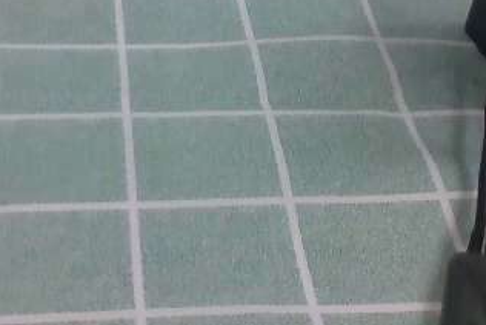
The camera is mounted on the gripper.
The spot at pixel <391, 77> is 0 centimeters above the tabletop.
